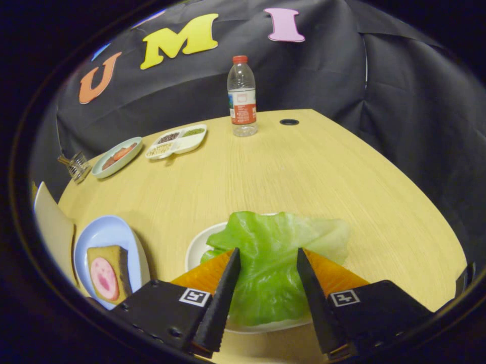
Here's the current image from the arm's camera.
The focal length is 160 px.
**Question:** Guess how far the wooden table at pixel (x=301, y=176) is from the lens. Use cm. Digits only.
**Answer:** 24.6

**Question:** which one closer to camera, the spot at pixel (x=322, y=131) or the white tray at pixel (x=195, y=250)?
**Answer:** white tray at pixel (x=195, y=250)

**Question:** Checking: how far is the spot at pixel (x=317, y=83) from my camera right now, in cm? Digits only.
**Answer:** 58.4

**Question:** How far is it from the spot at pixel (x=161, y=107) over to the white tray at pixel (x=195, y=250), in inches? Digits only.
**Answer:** 28.2

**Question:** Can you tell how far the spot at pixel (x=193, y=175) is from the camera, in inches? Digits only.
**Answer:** 11.5

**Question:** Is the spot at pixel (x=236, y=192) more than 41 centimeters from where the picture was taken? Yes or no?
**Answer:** no

